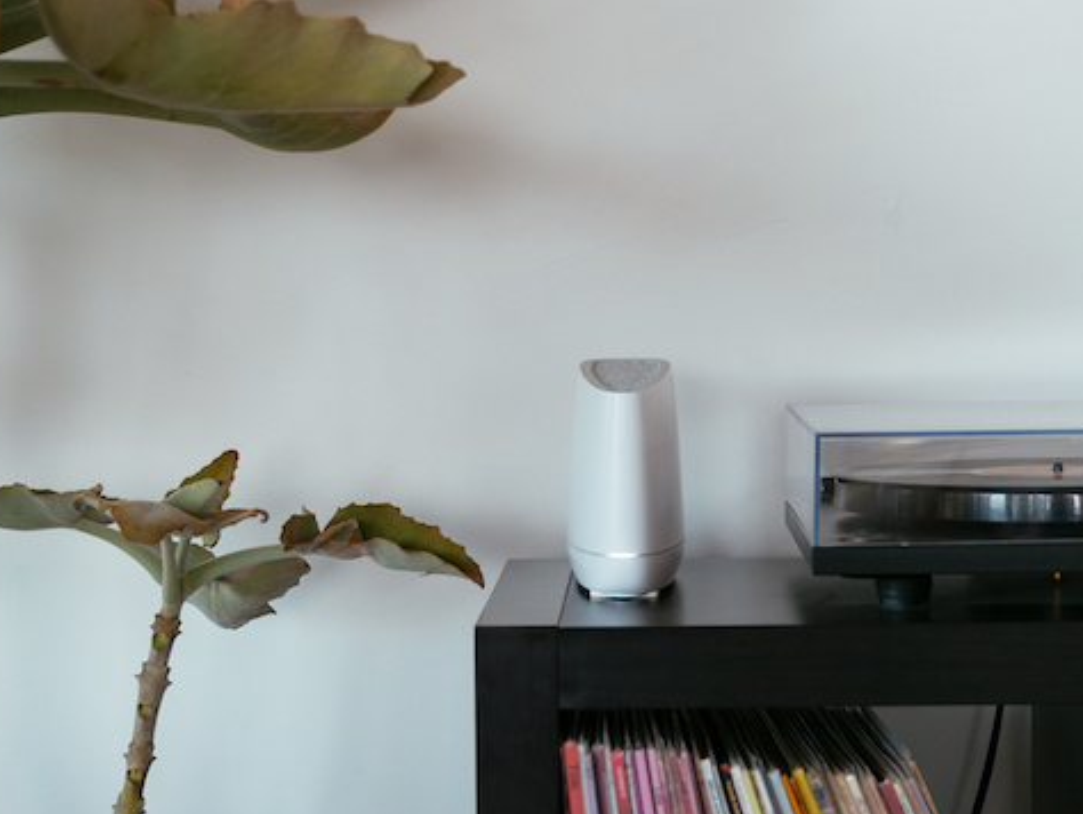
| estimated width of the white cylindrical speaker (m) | 0.07 |
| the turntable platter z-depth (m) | 1.21 |
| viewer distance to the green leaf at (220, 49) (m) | 1.03 |
